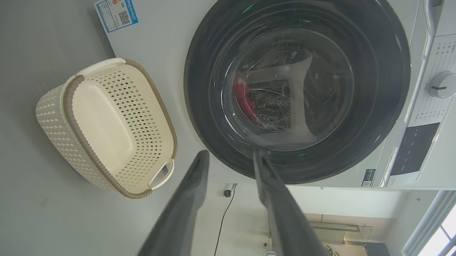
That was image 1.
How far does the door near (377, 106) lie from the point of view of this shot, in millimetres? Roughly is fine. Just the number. 327
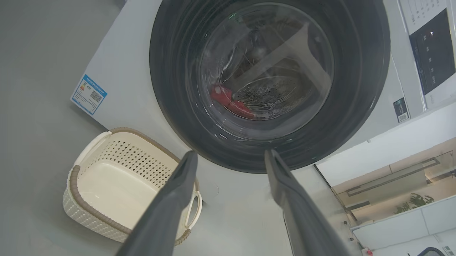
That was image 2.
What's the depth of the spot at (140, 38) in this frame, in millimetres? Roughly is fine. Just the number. 328
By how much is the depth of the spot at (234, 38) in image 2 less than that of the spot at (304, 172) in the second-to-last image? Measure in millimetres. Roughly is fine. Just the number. 93
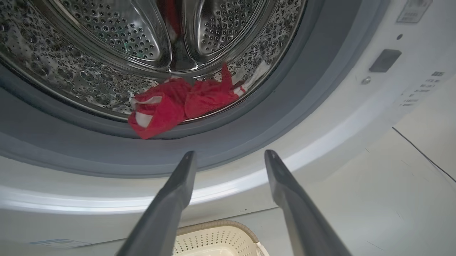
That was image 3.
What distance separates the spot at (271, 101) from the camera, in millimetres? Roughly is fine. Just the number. 192
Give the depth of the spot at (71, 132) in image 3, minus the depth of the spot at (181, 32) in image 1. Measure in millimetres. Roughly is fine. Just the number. -203
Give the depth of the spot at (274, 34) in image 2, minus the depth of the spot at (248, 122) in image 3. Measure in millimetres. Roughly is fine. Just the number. 135
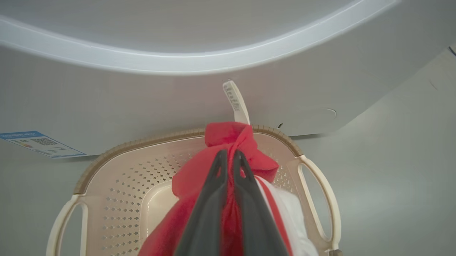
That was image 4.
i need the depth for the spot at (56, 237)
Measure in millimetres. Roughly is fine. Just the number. 149
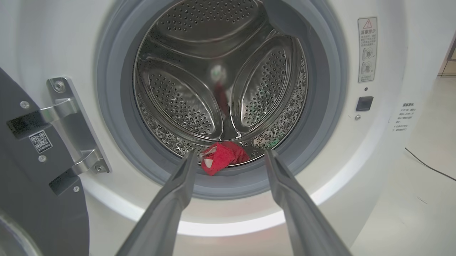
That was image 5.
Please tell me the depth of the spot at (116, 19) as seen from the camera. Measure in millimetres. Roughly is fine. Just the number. 165
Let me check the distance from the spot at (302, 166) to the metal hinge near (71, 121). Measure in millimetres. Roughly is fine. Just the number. 329
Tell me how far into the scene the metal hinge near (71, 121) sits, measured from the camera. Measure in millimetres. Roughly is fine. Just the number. 200
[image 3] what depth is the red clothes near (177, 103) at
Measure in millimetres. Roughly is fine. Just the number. 197
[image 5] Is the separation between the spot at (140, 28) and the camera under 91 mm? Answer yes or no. No
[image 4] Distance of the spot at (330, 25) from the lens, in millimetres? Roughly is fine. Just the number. 141
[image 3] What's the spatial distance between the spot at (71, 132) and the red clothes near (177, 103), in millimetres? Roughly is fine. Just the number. 102
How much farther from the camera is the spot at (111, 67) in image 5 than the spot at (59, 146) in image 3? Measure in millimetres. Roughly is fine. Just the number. 48
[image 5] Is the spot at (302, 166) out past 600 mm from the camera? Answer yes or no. No
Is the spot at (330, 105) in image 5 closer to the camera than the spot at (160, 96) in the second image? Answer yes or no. Yes
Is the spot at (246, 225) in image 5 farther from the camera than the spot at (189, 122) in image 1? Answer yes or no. No
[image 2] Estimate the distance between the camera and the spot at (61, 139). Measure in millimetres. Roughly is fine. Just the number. 388
